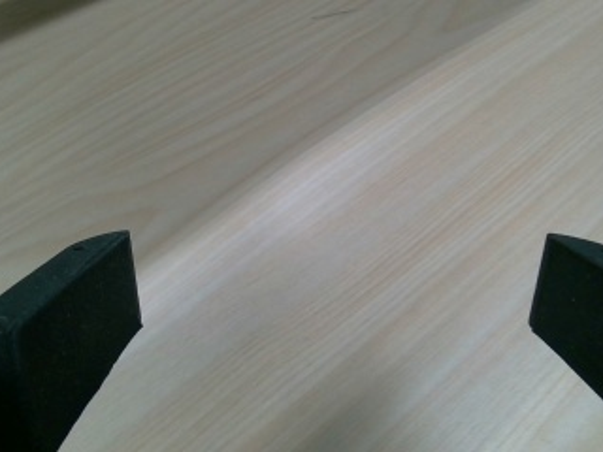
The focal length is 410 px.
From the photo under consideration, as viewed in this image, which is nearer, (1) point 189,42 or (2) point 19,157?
(2) point 19,157

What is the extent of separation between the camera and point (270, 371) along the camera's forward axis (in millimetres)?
172

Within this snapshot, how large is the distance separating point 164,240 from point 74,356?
131 mm

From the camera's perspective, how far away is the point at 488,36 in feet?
0.90

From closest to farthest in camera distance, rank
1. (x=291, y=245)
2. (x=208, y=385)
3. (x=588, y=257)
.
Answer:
(x=588, y=257)
(x=208, y=385)
(x=291, y=245)

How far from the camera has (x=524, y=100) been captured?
9.85 inches

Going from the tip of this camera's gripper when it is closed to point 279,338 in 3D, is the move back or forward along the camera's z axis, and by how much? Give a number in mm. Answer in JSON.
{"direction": "forward", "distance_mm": 65}

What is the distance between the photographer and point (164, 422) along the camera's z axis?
161 millimetres

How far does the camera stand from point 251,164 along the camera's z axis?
0.725ft

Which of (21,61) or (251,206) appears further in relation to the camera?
(21,61)

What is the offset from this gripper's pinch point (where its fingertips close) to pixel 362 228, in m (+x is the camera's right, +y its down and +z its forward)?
(0.022, -0.006, 0.092)

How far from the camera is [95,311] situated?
0.253 feet

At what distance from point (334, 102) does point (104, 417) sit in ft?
0.65

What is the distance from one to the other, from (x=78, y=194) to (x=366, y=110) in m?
0.17

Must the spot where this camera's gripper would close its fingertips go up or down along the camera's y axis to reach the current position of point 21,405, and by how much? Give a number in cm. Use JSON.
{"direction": "down", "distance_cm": 1.9}

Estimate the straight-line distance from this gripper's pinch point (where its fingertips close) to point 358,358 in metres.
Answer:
0.08

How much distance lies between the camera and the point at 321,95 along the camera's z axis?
247mm

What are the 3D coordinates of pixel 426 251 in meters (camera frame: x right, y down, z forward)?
(0.061, 0.012, 0.201)

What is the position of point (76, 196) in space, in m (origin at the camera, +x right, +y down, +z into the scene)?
(-0.116, -0.015, 0.208)

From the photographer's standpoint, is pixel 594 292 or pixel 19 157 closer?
pixel 594 292

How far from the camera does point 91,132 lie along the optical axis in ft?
0.75

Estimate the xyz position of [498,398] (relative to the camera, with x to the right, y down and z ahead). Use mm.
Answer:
(82, 72, 171)

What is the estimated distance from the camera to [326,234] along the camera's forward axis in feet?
0.67

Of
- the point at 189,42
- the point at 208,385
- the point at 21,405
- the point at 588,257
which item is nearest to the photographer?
the point at 21,405

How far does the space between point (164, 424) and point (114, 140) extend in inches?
5.96

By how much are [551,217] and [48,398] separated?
22.8 centimetres
